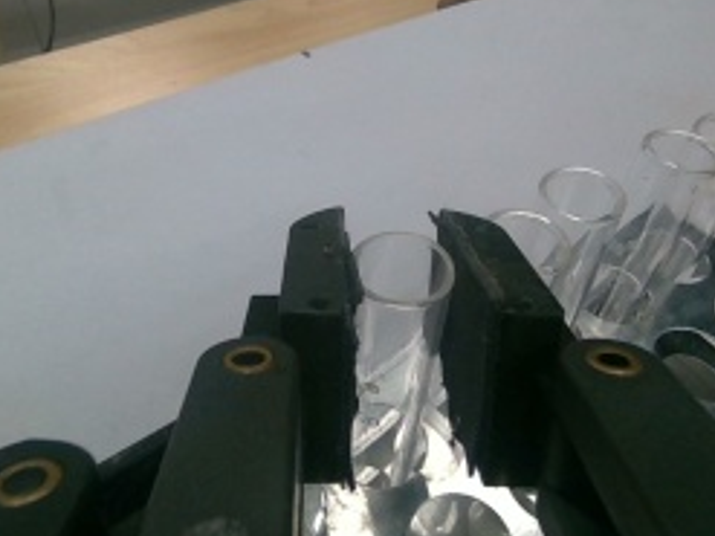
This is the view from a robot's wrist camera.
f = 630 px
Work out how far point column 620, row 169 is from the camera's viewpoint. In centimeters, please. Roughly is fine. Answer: around 30 centimeters
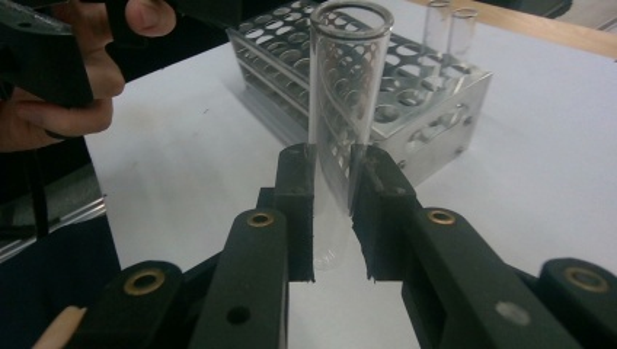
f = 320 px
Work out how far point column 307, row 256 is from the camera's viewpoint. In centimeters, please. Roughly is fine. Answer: around 8 centimeters
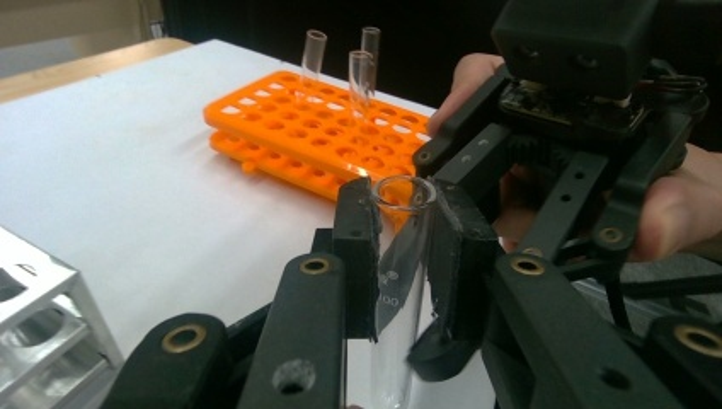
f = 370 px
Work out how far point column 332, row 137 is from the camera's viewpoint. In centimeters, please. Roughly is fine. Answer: around 30 centimeters
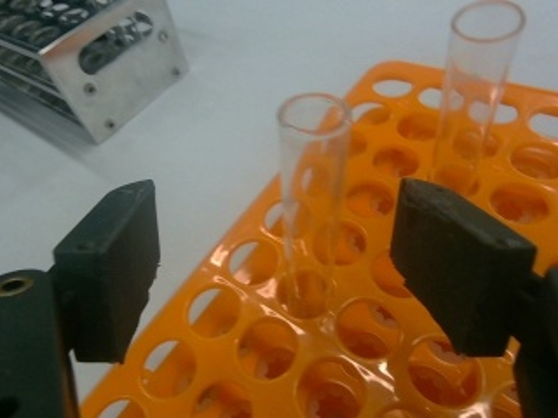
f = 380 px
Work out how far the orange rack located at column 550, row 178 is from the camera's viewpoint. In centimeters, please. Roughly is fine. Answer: around 15 centimeters
